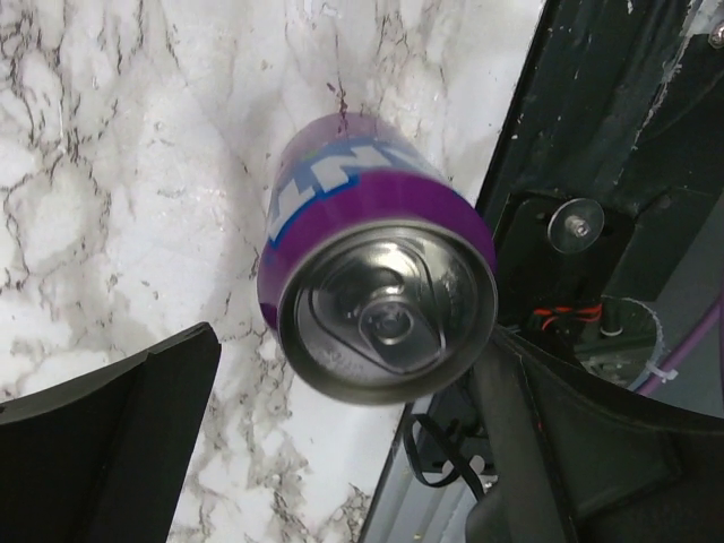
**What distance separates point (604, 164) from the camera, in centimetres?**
22 centimetres

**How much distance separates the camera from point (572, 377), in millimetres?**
94 millimetres

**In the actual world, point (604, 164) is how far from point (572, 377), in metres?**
0.16 metres

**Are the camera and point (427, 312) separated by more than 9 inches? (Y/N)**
N

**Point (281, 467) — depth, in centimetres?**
29 centimetres

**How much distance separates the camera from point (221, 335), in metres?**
0.24 metres

